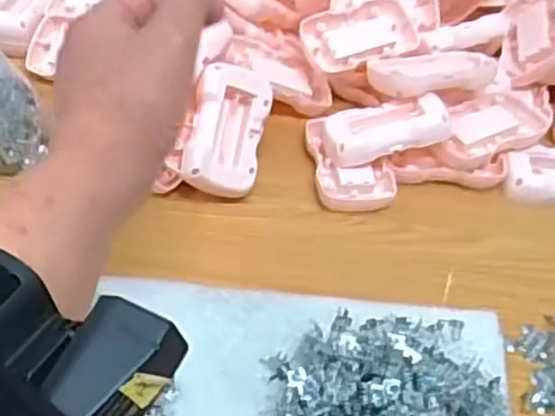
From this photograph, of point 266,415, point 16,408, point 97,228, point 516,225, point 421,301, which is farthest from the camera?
point 516,225

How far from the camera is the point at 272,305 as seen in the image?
44.0 cm

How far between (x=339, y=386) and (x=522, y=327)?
0.149 meters

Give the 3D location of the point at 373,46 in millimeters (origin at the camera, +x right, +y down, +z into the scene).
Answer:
(73, -126, 587)

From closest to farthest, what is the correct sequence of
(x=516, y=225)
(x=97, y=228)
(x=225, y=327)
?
1. (x=97, y=228)
2. (x=225, y=327)
3. (x=516, y=225)

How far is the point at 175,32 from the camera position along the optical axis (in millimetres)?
322

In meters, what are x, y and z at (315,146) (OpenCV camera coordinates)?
(0.027, -0.045, 0.553)

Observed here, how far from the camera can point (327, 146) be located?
544 mm

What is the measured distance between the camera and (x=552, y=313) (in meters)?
0.478

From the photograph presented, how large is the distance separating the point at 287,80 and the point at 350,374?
0.944ft

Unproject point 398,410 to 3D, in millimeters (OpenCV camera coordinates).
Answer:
(60, 102, 362)

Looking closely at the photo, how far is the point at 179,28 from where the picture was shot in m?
0.323

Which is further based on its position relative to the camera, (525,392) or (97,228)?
(525,392)

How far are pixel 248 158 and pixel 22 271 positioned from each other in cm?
27.9

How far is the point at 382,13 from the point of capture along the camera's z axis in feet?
2.018

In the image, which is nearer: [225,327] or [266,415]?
[266,415]

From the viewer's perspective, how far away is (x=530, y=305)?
0.486m

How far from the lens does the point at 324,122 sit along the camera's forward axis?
1.808 feet

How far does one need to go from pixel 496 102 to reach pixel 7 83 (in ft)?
1.223

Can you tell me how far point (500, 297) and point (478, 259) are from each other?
0.034 meters

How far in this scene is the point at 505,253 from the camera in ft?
1.691

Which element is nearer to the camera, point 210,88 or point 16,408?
point 16,408

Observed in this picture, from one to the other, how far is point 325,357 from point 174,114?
16.1 centimetres
